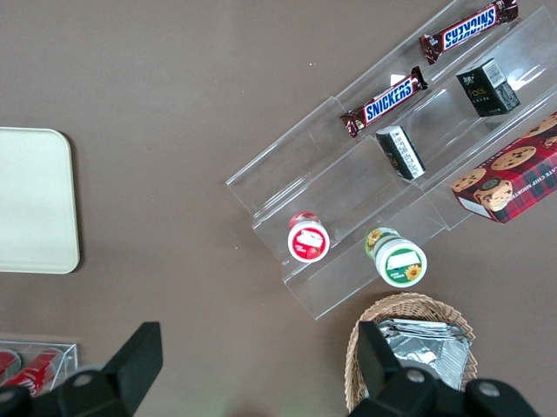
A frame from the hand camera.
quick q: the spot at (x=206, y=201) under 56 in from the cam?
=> Yes
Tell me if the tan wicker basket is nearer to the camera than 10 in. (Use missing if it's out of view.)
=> No
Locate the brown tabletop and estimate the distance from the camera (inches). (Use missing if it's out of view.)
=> (x=174, y=104), 22.0 in
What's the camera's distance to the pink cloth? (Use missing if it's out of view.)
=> missing
